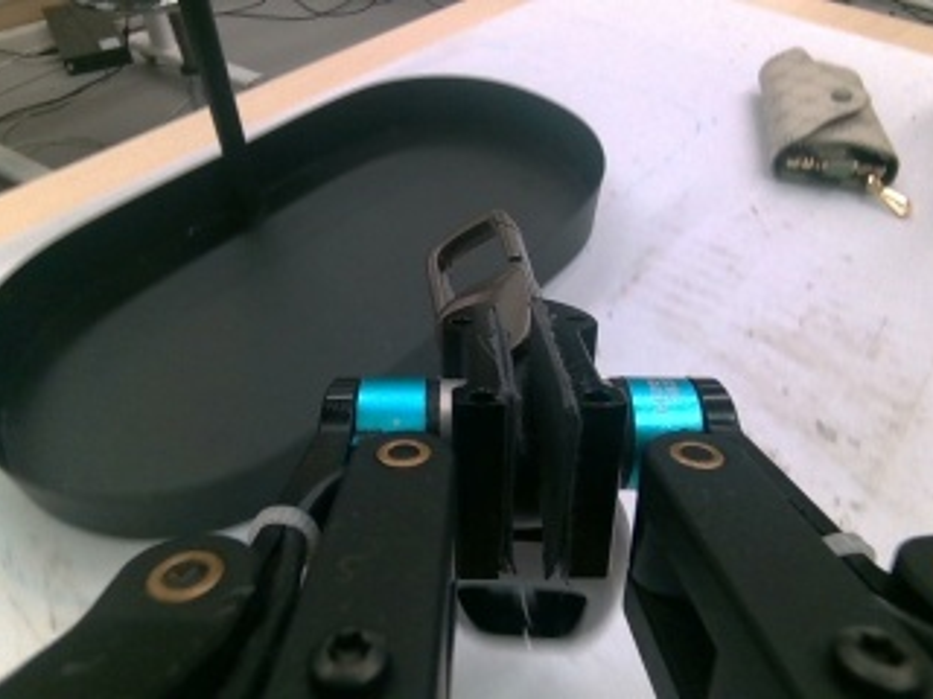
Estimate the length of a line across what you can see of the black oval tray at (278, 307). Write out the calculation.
Actual size ≈ 29.6 cm
Edges: (21, 479), (520, 91)
Apparent size = √((520 - 21)² + (479 - 91)²) = 632 px
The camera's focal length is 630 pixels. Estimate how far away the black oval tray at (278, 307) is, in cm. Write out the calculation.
Distance = focal length · actual size / apparent size = 630 · 29.6 / 632 = 29.5 cm
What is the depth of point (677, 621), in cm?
7.4
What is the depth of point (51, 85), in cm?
180.4
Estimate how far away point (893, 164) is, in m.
0.339
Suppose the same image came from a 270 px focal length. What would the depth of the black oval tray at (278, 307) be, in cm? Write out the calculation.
Distance = focal length · actual size / apparent size = 270 · 29.6 / 632 = 12.6 cm
